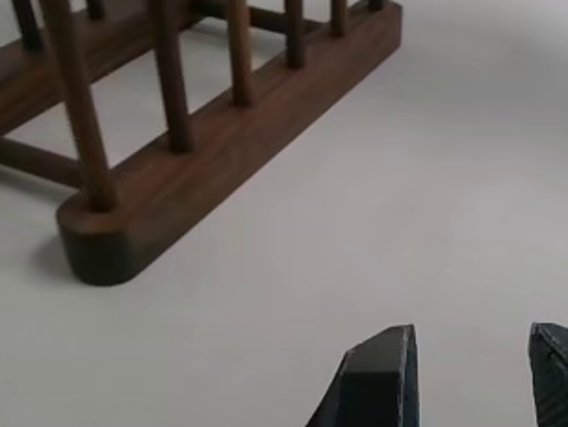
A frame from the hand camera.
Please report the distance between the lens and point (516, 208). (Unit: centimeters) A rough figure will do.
About 25 cm.

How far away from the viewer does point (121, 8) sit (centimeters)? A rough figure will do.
About 36 cm.

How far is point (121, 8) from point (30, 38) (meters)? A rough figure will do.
About 0.06 m.

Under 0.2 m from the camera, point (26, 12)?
No.

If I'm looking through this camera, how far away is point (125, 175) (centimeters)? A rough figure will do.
About 24 cm.

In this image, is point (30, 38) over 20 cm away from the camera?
Yes.

